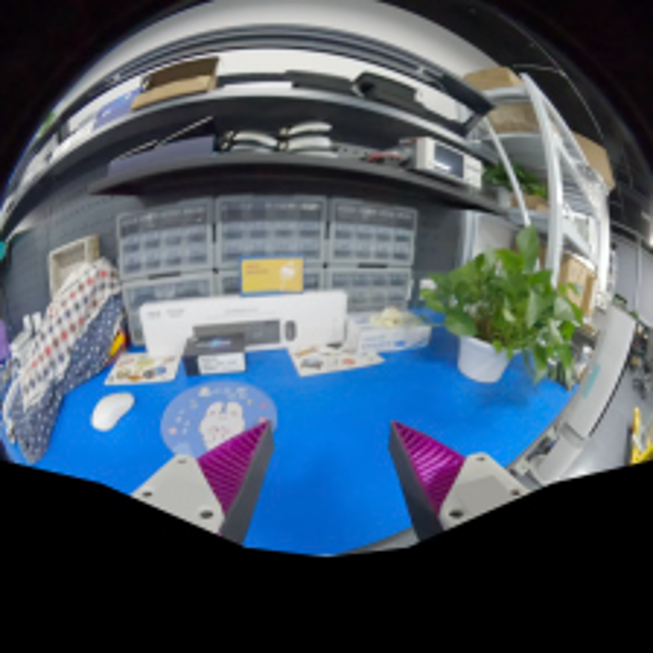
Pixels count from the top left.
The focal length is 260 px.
- what depth is the spot at (482, 362) at
[millimeters] Digits only.
= 491
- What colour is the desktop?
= Bright blue
- Work out how far the yellow label at (272, 275) is from the camera's viewpoint. [millimeters] Digits only.
= 569
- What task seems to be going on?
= An open, empty gripper seems to be getting ready to handle something on the desk, perhaps the computer mouse.
- Find the depth of the blue-topped desk at (351, 418). [millimeters] Digits only.
= 423
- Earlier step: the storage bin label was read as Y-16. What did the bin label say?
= The bin label said Y-16.
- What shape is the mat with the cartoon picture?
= The mat is round.
